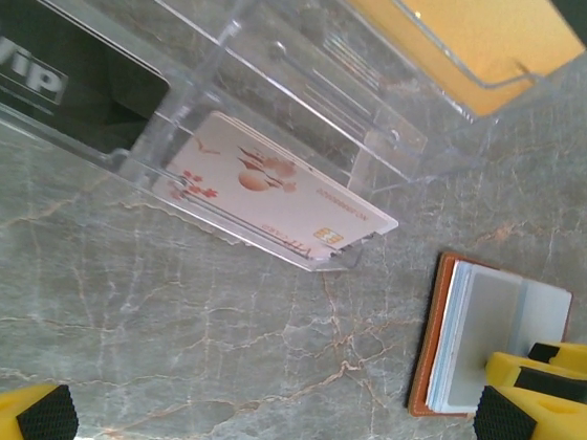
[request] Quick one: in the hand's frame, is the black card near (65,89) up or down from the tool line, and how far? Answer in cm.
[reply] 6.2 centimeters up
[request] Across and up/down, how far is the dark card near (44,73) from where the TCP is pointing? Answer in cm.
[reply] 7.1 centimeters to the left, 6.7 centimeters up
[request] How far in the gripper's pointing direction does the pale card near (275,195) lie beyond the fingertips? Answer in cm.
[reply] Approx. 9.2 centimeters
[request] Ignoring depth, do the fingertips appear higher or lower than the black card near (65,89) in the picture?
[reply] Lower
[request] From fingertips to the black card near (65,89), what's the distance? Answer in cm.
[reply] Approx. 11.4 centimeters
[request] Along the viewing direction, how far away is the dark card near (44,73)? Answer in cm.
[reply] Approx. 12.5 centimeters
